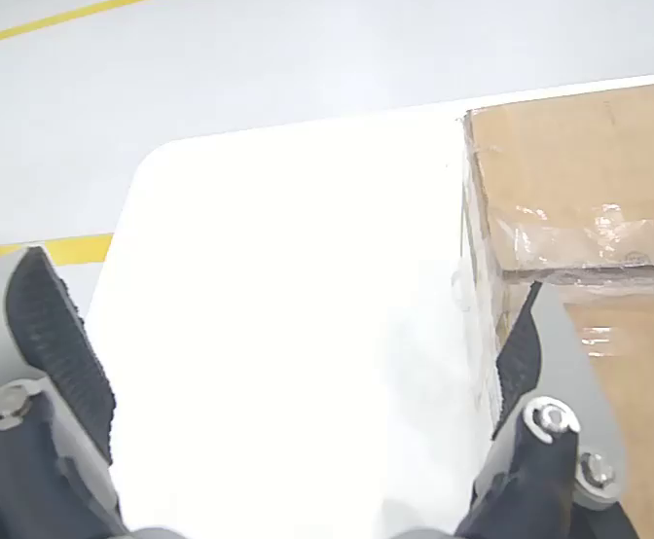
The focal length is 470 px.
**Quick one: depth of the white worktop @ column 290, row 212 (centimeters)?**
48.2 centimeters

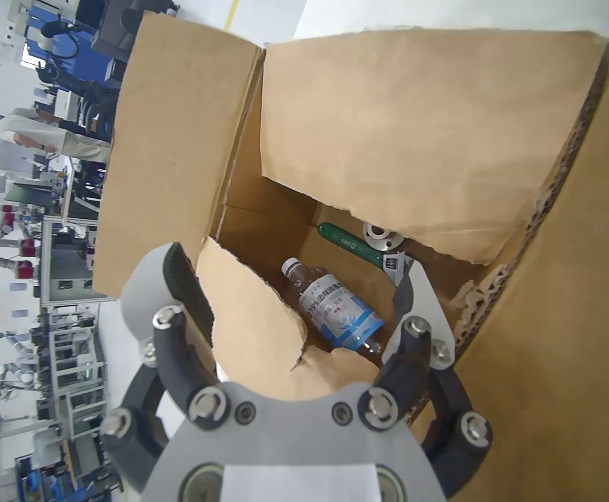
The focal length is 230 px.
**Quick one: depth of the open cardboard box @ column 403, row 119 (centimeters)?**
13.8 centimeters

